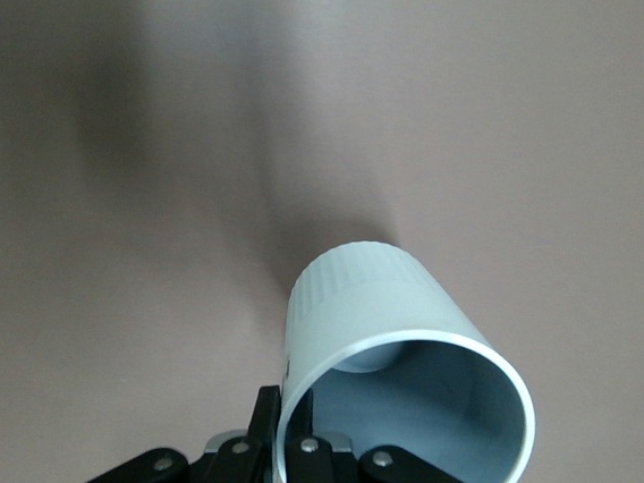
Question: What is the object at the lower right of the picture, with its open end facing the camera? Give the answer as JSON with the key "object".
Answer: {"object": "cup"}

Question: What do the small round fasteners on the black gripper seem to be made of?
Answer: Shiny metal

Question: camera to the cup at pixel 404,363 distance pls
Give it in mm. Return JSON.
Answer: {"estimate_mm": 225}

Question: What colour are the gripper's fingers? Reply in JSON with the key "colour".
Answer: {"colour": "black"}

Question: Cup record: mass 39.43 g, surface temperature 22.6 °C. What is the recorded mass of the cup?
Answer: 39.43 g

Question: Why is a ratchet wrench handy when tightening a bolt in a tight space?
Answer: It lets you keep turning the bolt by swinging the handle back and forth without lifting the wrench off.

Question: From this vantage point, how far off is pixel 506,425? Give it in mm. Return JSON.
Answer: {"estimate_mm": 149}

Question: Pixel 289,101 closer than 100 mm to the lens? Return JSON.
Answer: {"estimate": false}

